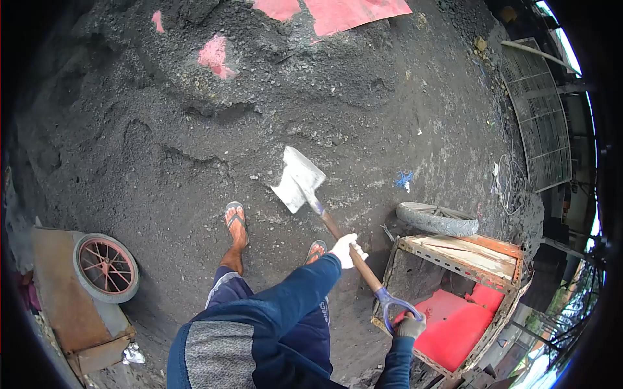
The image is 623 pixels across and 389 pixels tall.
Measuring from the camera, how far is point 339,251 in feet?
2.10

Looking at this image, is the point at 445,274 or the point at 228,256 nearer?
the point at 228,256

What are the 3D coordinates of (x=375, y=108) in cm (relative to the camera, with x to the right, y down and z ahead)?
(41.2, -54.3, 110.1)

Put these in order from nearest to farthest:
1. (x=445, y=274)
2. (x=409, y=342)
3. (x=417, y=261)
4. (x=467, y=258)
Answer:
(x=409, y=342) → (x=467, y=258) → (x=417, y=261) → (x=445, y=274)

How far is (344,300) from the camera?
1256 millimetres

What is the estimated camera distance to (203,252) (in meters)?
1.05

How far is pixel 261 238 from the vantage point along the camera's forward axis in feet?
3.54

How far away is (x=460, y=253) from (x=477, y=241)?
26.2 centimetres

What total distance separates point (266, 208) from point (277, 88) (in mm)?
610

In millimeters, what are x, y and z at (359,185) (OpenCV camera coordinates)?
(303, -68, 1189)

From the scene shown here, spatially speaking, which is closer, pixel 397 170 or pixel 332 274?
pixel 332 274

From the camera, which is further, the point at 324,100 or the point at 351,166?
the point at 351,166

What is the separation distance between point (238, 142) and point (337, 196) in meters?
0.62

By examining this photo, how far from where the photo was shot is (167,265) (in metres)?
1.02

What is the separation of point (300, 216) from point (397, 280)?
24.67 inches

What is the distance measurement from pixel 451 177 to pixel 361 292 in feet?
3.76

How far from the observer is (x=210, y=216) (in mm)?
990

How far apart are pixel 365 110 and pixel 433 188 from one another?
78.4 centimetres

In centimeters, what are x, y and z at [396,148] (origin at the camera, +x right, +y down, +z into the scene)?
(57.8, -31.6, 121.1)

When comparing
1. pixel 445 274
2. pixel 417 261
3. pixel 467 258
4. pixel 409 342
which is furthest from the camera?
pixel 445 274

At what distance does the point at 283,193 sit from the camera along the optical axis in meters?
0.95

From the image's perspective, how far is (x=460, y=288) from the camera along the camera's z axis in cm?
103.6

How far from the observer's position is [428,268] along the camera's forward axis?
1015 millimetres
